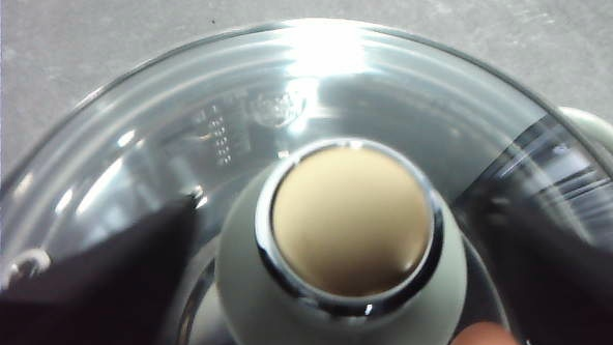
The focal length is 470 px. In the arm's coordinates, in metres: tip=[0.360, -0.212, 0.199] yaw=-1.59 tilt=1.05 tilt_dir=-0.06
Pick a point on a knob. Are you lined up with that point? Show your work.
Knob: at (350, 221)
Going straight down, the gripper lands at: (343, 221)
Error right in the picture ≈ 0.000 m
Error up in the picture ≈ -0.007 m
Picture right, in the arm's axes = (cos(yaw), sin(yaw)) = (cos(-1.59), sin(-1.59)) = (-0.019, -1.000)
Picture up, in the arm's axes = (-sin(yaw), cos(yaw)) = (1.000, -0.019)
Move = error right × picture right + error up × picture up = 0.000 × (-0.019, -1.000) + (-0.007) × (1.000, -0.019) = (-0.007, 0.000) m
Target = tip + move = (0.360, -0.212) + (-0.007, 0.000) = (0.353, -0.212) m
Distance to move = √((-0.007)² + 0.000²) = 0.007 m
Lined up (within 0.02 m)? 0.007 < 0.02, so yes
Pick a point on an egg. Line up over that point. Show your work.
Egg: at (486, 340)
Going straight down, the gripper lands at: (343, 221)
Error right in the picture ≈ 0.069 m
Error up in the picture ≈ -0.003 m
Picture right, in the arm's axes = (cos(yaw), sin(yaw)) = (cos(-1.59), sin(-1.59)) = (-0.019, -1.000)
Picture up, in the arm's axes = (-sin(yaw), cos(yaw)) = (1.000, -0.019)
Move = error right × picture right + error up × picture up = 0.069 × (-0.019, -1.000) + (-0.003) × (1.000, -0.019) = (-0.004, -0.069) m
Target = tip + move = (0.360, -0.212) + (-0.004, -0.069) = (0.356, -0.281) m
Distance to move = √((-0.004)² + (-0.069)²) = 0.069 m
Lined up before moving (within 0.02 m)? 0.069 ≥ 0.02, so no
